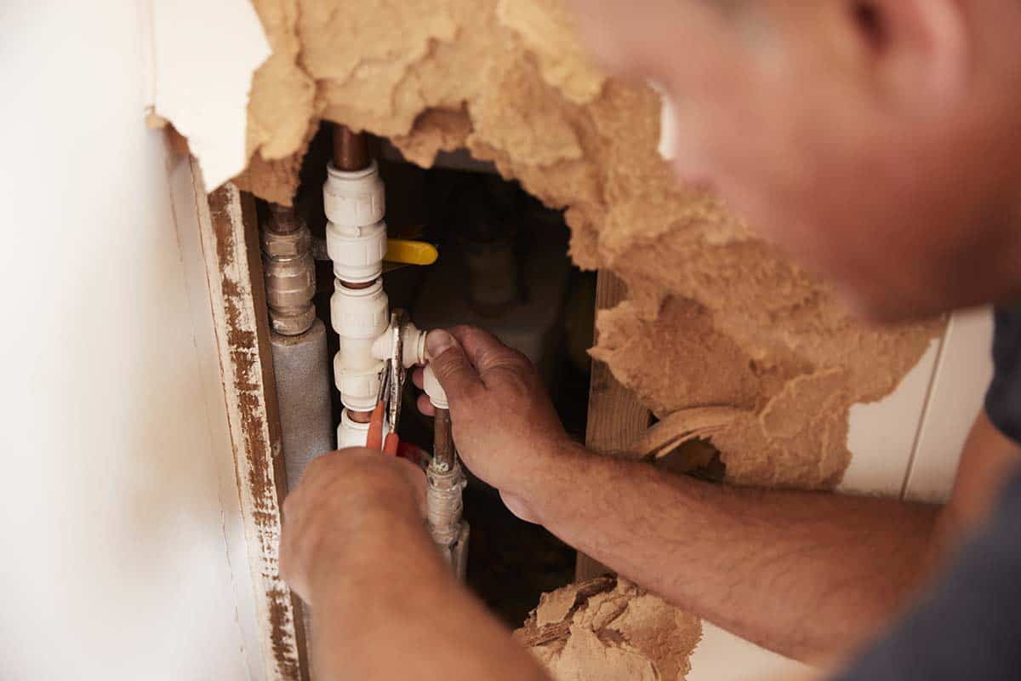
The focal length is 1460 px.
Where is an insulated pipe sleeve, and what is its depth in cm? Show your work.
Position in the image: (302, 397)
Endpoints: (294, 487), (302, 334)
Apparent span = √((302 - 294)² + (487 - 334)²) = 153 px
Real span ≈ 9.6 cm
Distance from the camera = focal length × real span / apparent span = 1460 × 9.6 / 153 = 91.6 cm
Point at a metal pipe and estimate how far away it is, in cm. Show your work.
Position in the image: (443, 442)
Endpoints: (441, 409), (444, 472)
Apparent span = √((444 - 441)² + (472 - 409)²) = 63 px
Real span ≈ 4.0 cm
Distance from the camera = focal length × real span / apparent span = 1460 × 4.0 / 63 = 92.7 cm
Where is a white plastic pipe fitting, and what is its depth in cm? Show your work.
Position in the image: (358, 342)
Endpoints: (357, 410), (359, 289)
Apparent span = √((359 - 357)² + (410 - 289)²) = 121 px
Real span ≈ 7.4 cm
Distance from the camera = focal length × real span / apparent span = 1460 × 7.4 / 121 = 89.3 cm
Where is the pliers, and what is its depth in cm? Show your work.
Position in the image: (390, 391)
Endpoints: (382, 449), (402, 310)
Apparent span = √((402 - 382)² + (449 - 310)²) = 140 px
Real span ≈ 8.6 cm
Distance from the camera = focal length × real span / apparent span = 1460 × 8.6 / 140 = 89.7 cm
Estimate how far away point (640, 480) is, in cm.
83.3
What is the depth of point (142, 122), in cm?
75.1
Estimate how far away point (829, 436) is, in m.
0.799
